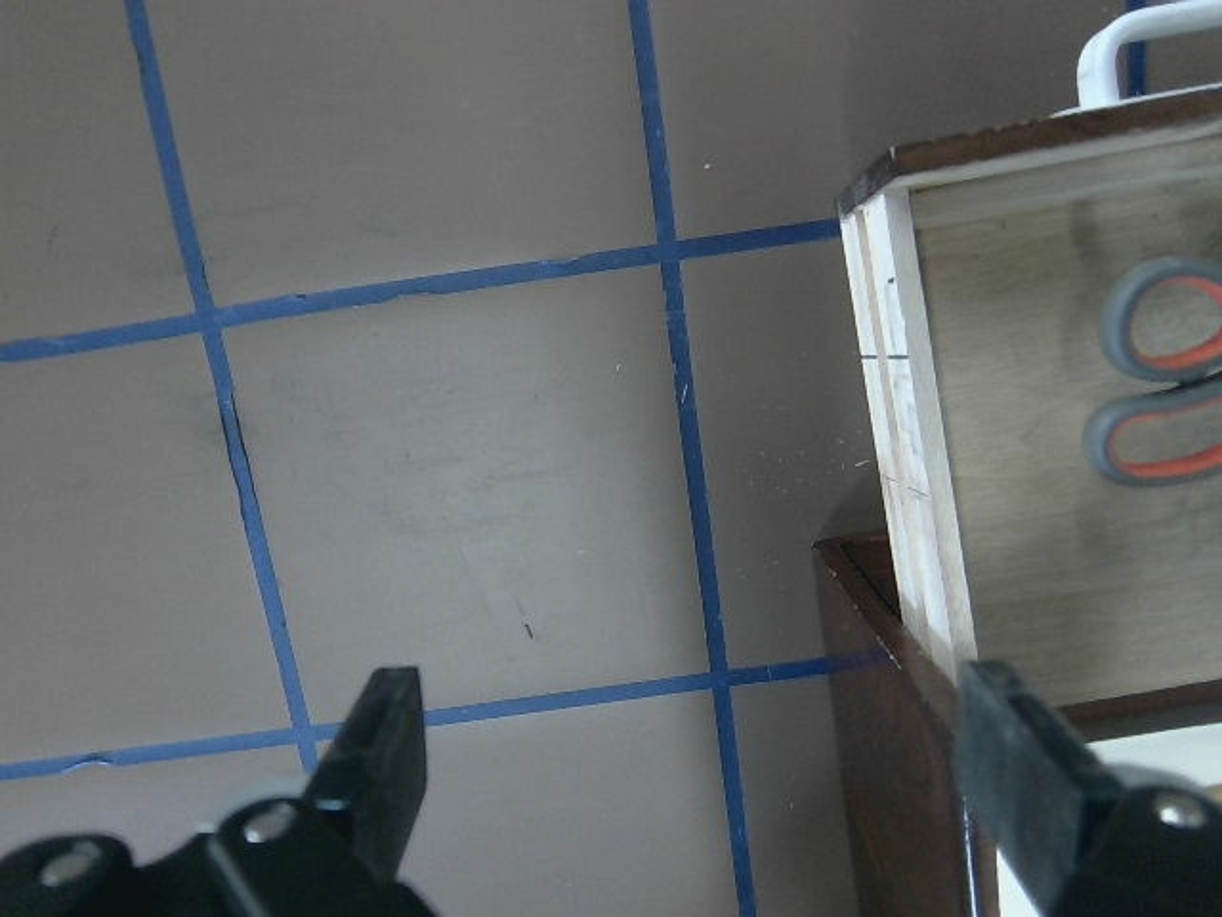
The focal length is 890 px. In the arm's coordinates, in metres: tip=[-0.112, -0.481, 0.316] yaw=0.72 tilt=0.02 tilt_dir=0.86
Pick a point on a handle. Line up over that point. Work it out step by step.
Handle: at (1100, 94)
Where the gripper would land: (647, 410)
Gap right in the picture ≈ 0.151 m
Gap up in the picture ≈ 0.127 m
Picture right, in the arm's axes = (cos(yaw), sin(yaw)) = (cos(0.72), sin(0.72)) = (0.752, 0.659)
Picture up, in the arm's axes = (-sin(yaw), cos(yaw)) = (-0.659, 0.752)
Move = gap right × picture right + gap up × picture up = 0.151 × (0.752, 0.659) + 0.127 × (-0.659, 0.752) = (0.030, 0.195) m
Target = tip + move = (-0.112, -0.481) + (0.030, 0.195) = (-0.082, -0.286) m
Length of the move = √(0.030² + 0.195²) = 0.197 m
Lined up already (within 0.02 m)? 0.197 ≥ 0.02, so no
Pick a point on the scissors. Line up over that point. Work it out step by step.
Scissors: at (1190, 367)
Where the gripper would land: (647, 410)
Gap right in the picture ≈ 0.204 m
Gap up in the picture ≈ 0.031 m
Picture right, in the arm's axes = (cos(yaw), sin(yaw)) = (cos(0.72), sin(0.72)) = (0.752, 0.659)
Picture up, in the arm's axes = (-sin(yaw), cos(yaw)) = (-0.659, 0.752)
Move = gap right × picture right + gap up × picture up = 0.204 × (0.752, 0.659) + 0.031 × (-0.659, 0.752) = (0.133, 0.158) m
Target = tip + move = (-0.112, -0.481) + (0.133, 0.158) = (0.021, -0.323) m
Length of the move = √(0.133² + 0.158²) = 0.207 m
Lined up already (within 0.02 m)? 0.207 ≥ 0.02, so no
